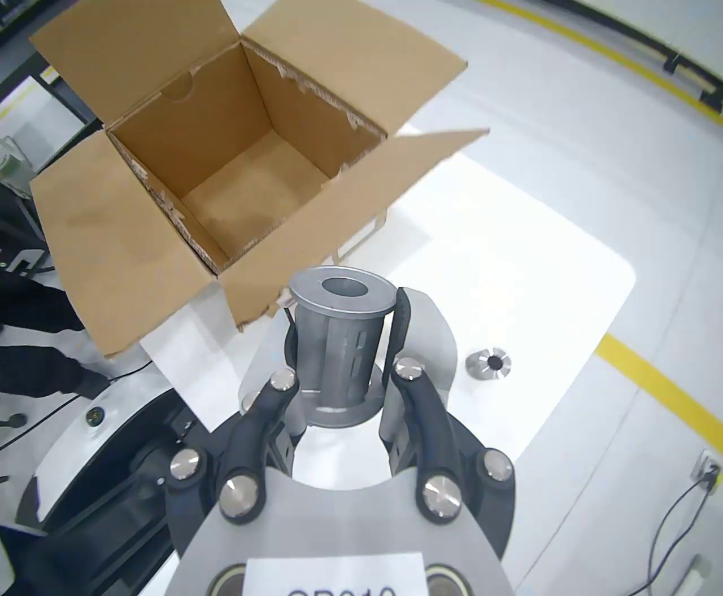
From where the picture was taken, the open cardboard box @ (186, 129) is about 42 cm away.
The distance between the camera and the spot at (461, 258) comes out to 42 cm.
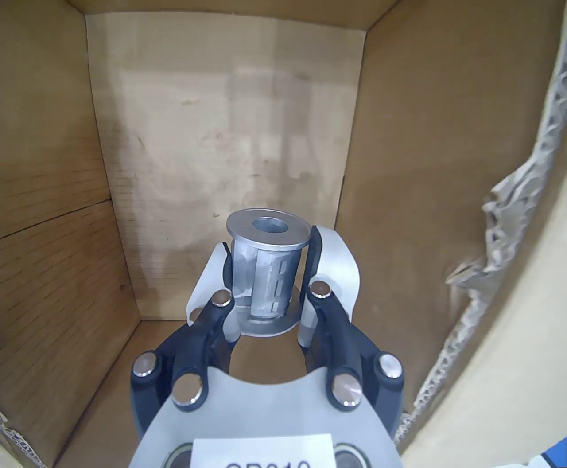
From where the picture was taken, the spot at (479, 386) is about 10 cm away.
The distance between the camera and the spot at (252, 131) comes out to 18 cm.
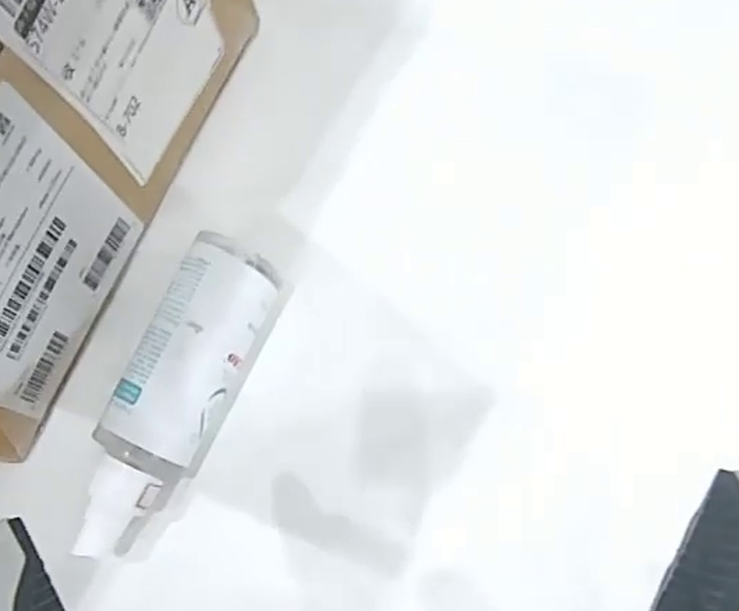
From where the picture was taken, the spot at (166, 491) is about 28 cm away.
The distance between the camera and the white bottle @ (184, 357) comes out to 27 cm.
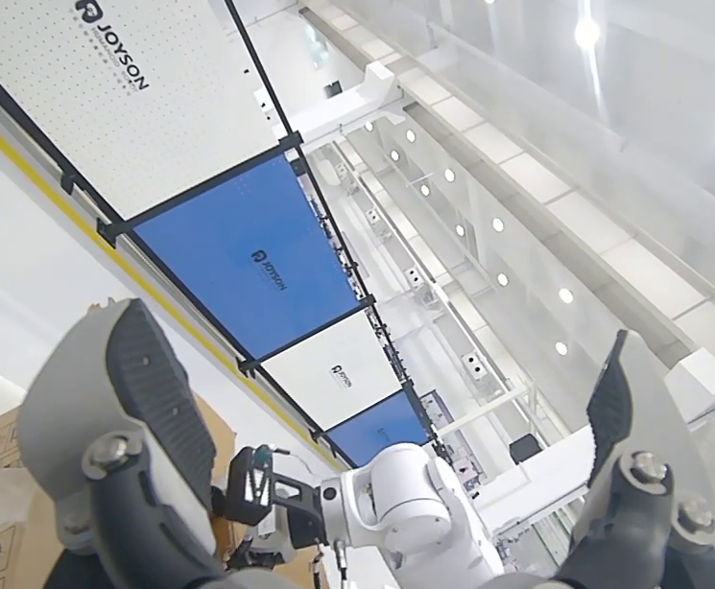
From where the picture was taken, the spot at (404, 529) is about 46 cm away.
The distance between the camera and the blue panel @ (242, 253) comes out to 306 cm.
